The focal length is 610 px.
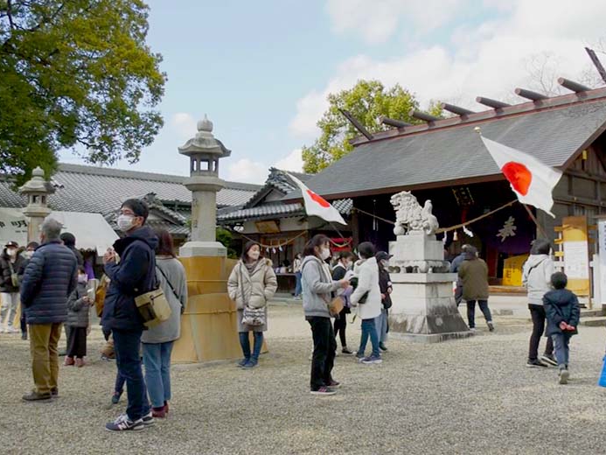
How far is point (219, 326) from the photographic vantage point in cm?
778

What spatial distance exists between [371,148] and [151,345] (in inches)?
681

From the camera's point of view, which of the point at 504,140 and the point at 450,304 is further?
the point at 504,140

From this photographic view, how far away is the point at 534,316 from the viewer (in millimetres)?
7165

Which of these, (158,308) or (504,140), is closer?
(158,308)

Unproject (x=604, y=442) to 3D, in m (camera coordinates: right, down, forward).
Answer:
(2.13, 1.52, 4.16)

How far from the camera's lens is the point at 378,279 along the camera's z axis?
24.5 ft

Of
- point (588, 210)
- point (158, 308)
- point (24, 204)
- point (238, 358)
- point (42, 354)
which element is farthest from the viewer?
point (24, 204)

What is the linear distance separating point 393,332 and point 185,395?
15.3 feet

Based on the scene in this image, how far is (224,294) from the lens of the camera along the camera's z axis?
25.2 feet

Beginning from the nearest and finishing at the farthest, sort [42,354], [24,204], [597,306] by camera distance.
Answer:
[42,354] → [597,306] → [24,204]

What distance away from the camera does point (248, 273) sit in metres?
7.24

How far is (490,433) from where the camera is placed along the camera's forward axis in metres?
4.43

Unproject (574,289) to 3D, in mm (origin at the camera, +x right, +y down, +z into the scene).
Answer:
(5686, 1294, 12371)

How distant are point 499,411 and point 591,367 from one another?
2691 mm

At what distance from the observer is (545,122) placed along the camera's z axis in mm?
16321

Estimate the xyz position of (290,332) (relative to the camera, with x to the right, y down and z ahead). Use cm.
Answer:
(-21, 189, 1100)

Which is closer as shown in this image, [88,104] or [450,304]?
[450,304]

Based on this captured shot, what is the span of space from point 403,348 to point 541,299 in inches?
90.6

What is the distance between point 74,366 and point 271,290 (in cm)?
267

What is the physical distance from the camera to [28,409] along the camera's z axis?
17.9ft

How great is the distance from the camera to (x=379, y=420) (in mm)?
4846

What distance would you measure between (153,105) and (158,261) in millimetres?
15024
